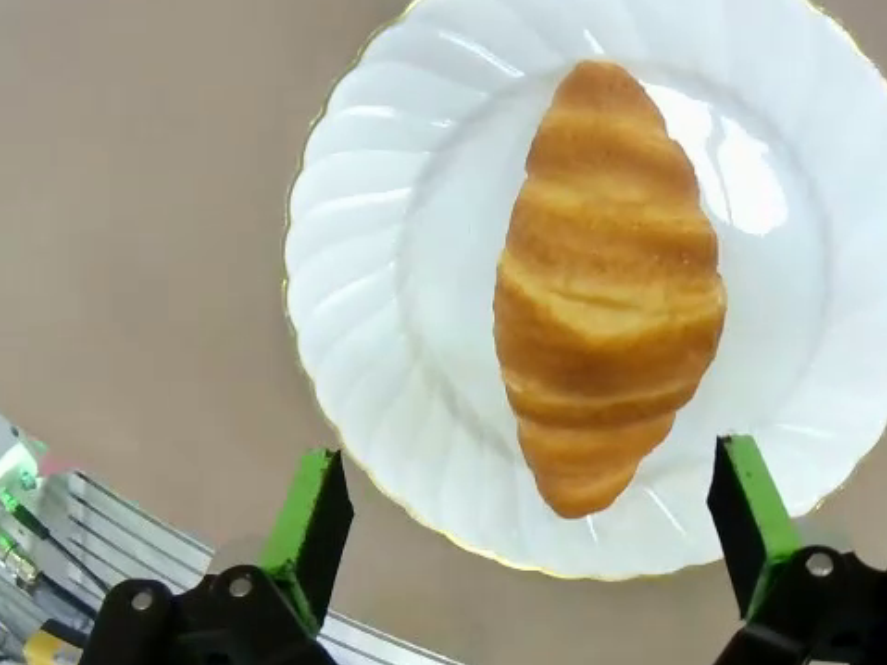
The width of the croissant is 7 centimetres.
